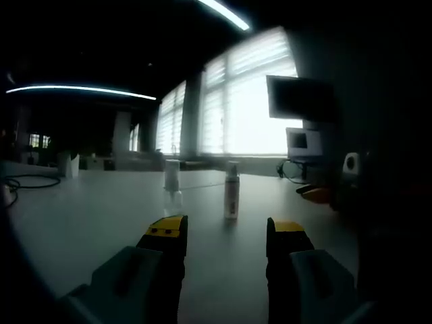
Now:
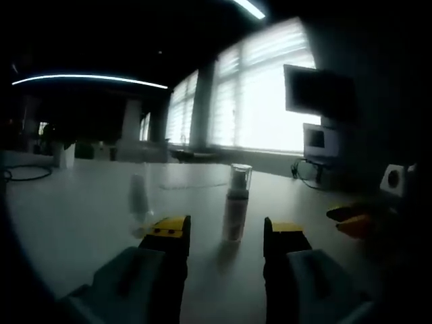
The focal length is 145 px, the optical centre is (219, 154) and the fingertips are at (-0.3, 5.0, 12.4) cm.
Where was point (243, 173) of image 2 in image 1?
[236, 164]
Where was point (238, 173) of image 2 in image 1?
[232, 165]
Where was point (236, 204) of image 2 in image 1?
[232, 187]
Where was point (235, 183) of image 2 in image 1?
[231, 171]
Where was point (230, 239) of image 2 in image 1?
[229, 215]
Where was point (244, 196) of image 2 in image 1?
[237, 180]
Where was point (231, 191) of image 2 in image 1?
[228, 178]
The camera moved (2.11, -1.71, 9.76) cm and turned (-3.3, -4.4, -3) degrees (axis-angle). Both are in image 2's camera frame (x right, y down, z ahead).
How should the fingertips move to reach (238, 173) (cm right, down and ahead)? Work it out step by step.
Same point in image 1: (232, 165)
Lens distortion: small
Without the rotation = (232, 165) rotated by (3.3, 4.4, 3) degrees = (243, 158)
Disparity in y = 158 - 173 = -15 px
Pixels from centre = 158 - 154 = 4 px
Depth = (focal length * move down - pixels from centre * move ahead) / disparity = (145 * (-1.71) - 4 * 9.76) / (-15) = (-247.95 - 39.04) / (-15) = -286.99 / (-15) = 19.1 cm
Right of the camera = (x - centre x) * depth / focal length = (238 - 219) * 19.1 / 145 = 2.5 cm
Down from the camera = (y - centre y) * depth / focal length = (173 - 154) * 19.1 / 145 = 2.5 cm
Offset = (right, down, depth) - fingertips = (2.5, 2.5, 19.1) - (-0.3, 5.0, 12.4) = (2.8, -2.5, 6.7) cm
Between the fingers? no
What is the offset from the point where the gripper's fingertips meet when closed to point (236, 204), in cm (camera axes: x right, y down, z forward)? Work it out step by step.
Same point in image 1: (232, 187)
Lens distortion: too large to triangulate
Estimated depth ≈ 17.9 cm
Right of the camera ≈ 2.2 cm
Down from the camera ≈ 6.5 cm
Offset = (right, down, depth) - fingertips = (2.2, 6.5, 17.9) - (-0.3, 5.0, 12.4) = (2.5, 1.5, 5.5) cm
Between the fingers? no
